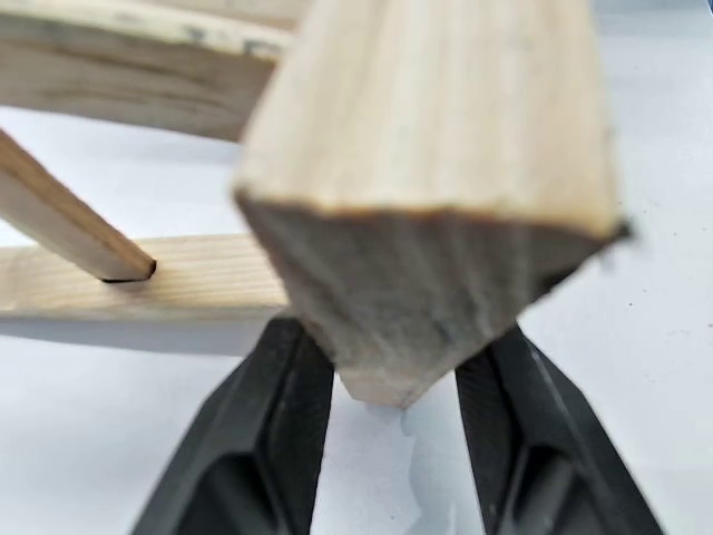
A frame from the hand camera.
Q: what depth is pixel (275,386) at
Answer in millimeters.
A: 60 mm
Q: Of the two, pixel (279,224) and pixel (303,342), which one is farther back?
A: Pixel (303,342)
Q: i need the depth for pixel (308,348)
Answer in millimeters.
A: 68 mm
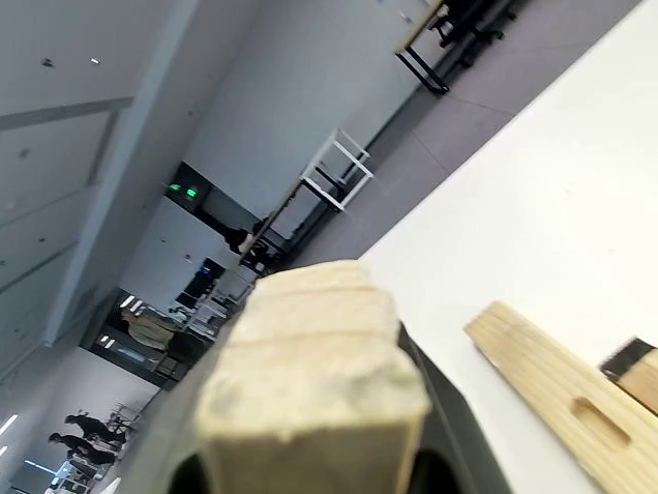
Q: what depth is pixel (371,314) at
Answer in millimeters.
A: 75 mm
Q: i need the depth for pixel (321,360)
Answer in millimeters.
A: 64 mm
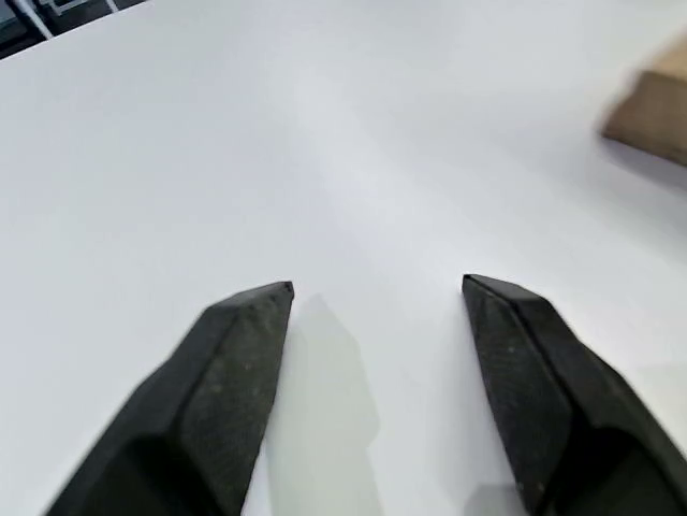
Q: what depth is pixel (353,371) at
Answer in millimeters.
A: 94 mm
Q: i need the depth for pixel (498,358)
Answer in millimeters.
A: 73 mm
